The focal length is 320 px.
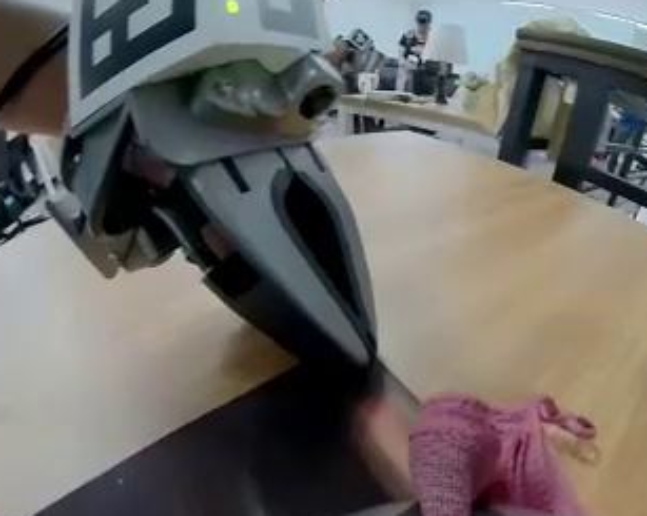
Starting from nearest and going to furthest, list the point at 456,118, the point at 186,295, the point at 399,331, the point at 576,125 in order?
1. the point at 399,331
2. the point at 186,295
3. the point at 576,125
4. the point at 456,118

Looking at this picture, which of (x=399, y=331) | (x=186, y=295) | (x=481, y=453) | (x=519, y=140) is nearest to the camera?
(x=481, y=453)

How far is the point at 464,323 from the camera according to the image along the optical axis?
17.5 centimetres

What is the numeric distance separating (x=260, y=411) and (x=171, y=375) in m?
0.060

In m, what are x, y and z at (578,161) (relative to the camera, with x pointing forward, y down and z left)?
(0.494, -0.224, -0.461)

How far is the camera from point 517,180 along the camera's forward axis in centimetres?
43.8

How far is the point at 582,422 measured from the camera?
0.101 metres

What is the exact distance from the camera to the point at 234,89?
4.39 inches

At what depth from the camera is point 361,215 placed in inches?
12.53

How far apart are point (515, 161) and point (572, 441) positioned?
27.42 inches

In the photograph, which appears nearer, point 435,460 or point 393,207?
point 435,460

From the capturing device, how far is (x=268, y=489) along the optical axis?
0.109 m

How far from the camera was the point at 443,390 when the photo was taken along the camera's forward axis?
0.135 m

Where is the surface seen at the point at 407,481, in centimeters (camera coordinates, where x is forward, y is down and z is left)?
(10.1, 8.6, -2.7)

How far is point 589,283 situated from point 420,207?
0.186 metres

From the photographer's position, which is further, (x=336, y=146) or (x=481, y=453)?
(x=336, y=146)

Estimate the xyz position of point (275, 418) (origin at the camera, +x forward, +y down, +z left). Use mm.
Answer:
(138, 70, 26)

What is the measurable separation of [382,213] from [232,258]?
0.224 m

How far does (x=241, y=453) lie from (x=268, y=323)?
0.057m

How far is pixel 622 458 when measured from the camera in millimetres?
80

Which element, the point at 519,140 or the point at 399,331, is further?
the point at 519,140

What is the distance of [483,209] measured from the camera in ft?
1.084

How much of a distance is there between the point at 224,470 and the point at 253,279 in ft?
0.261
